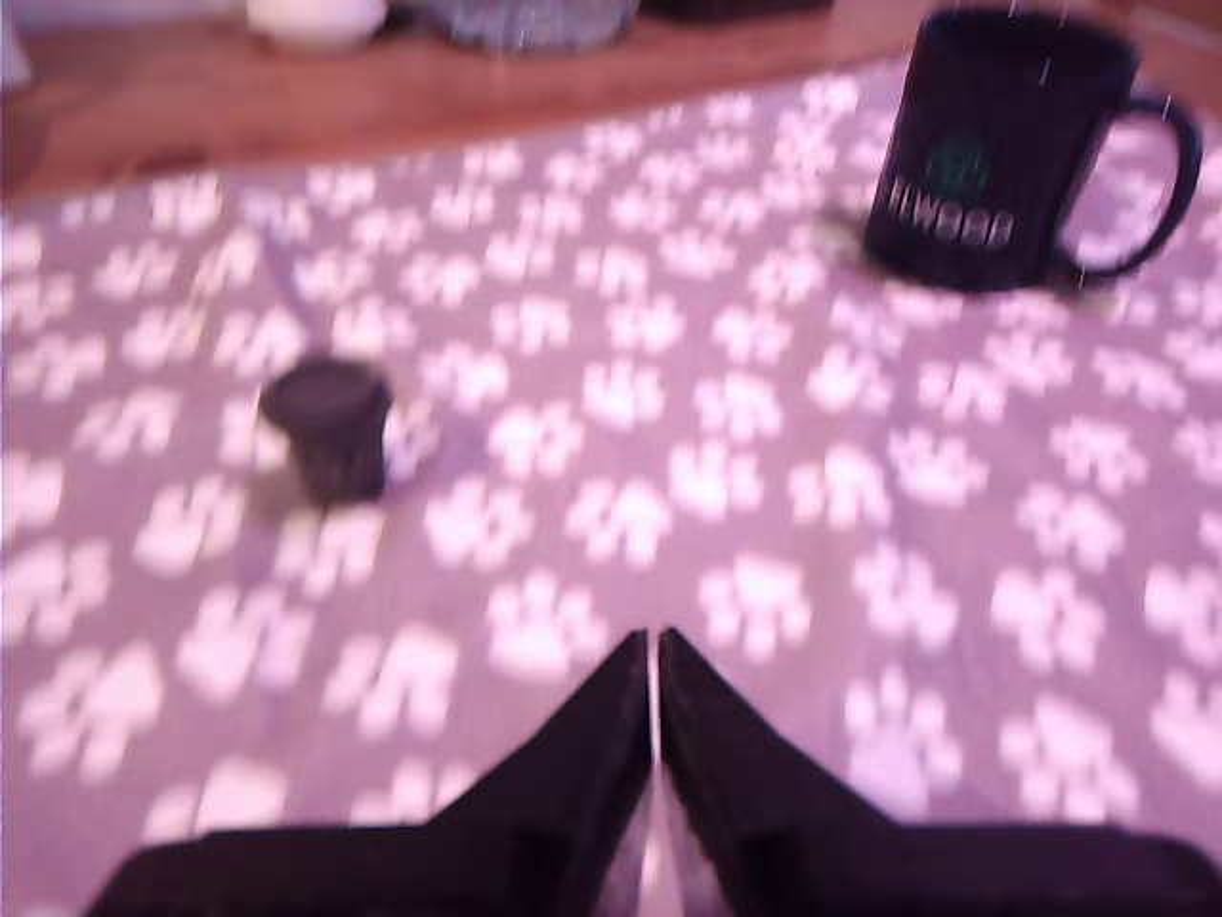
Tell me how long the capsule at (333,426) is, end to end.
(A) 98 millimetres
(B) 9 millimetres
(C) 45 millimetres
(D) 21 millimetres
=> C
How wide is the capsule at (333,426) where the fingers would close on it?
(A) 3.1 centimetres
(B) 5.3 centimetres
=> A
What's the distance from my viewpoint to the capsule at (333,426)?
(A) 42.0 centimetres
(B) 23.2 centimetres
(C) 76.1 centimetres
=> B
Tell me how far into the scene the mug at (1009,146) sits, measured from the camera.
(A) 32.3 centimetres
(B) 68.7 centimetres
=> A
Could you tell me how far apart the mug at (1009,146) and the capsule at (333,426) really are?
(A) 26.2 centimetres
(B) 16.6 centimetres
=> A
